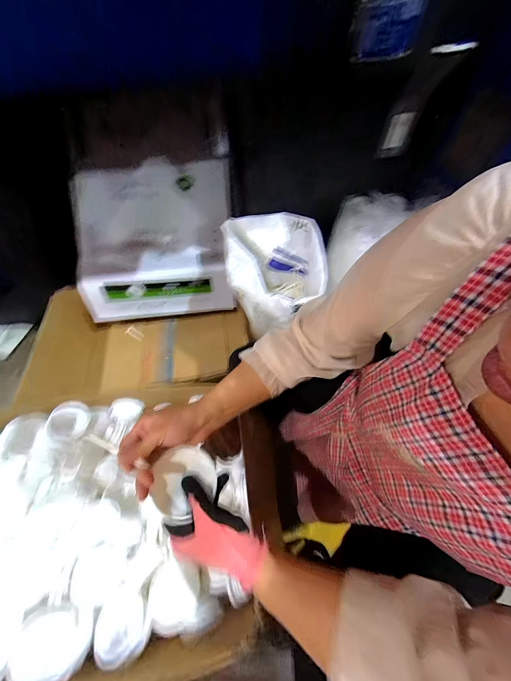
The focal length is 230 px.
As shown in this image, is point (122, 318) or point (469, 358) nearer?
point (469, 358)

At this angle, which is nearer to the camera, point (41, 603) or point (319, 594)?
point (319, 594)

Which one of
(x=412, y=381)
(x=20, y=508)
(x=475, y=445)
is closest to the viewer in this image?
(x=475, y=445)

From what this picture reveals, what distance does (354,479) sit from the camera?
378 mm

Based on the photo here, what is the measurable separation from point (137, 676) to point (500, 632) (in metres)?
0.50

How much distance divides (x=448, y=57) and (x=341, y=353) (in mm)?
772

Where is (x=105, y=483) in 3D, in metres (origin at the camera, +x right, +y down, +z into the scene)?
(-0.360, 0.343, 0.561)

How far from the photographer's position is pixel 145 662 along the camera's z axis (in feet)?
1.24

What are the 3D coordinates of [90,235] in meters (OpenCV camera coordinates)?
(-0.622, -0.395, 0.881)

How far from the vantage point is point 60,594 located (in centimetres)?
45.0

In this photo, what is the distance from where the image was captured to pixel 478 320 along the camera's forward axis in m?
0.17

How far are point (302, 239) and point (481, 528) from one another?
2.488 feet

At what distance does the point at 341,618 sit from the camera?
23.6 cm

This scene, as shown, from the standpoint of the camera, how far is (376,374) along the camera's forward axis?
0.952 feet

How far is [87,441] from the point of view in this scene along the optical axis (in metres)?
0.58

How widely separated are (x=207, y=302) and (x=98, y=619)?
892 millimetres

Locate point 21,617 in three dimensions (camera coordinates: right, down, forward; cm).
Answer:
(-41.3, 49.0, 41.3)

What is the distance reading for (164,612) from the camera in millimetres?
421

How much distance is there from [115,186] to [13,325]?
0.79m

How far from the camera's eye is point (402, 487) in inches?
11.52

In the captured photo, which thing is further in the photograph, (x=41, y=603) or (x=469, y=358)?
(x=41, y=603)

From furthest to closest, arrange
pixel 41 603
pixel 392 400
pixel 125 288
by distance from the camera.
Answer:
pixel 125 288 → pixel 41 603 → pixel 392 400

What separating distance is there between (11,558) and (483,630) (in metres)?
0.73
